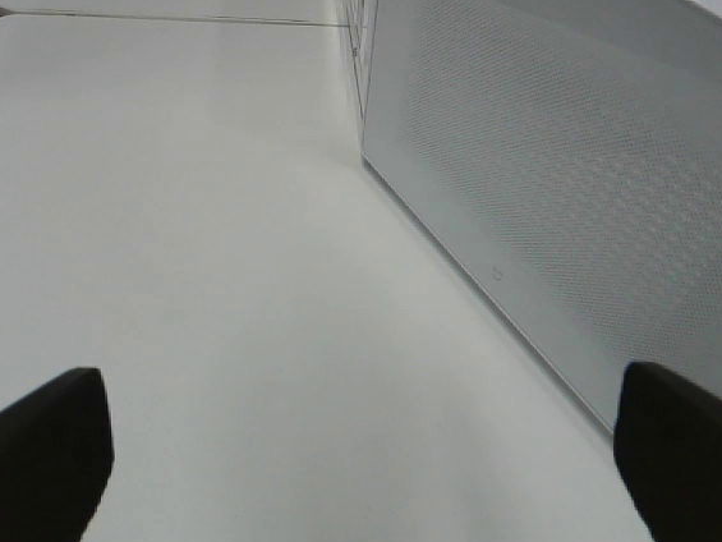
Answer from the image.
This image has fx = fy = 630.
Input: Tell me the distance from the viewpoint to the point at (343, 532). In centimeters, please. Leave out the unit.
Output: 33.6
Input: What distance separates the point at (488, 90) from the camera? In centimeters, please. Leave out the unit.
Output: 36.2
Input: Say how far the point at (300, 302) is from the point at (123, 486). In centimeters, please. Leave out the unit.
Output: 15.2
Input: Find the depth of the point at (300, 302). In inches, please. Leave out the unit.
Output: 16.8
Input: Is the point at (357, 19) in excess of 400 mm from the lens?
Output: yes
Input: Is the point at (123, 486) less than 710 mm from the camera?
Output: yes
